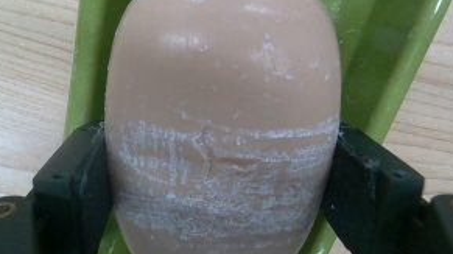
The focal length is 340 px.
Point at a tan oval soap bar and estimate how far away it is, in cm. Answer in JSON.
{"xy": [223, 94], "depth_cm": 6.7}
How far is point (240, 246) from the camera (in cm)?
8.2
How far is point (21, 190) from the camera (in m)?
0.146
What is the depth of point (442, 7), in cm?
8.7
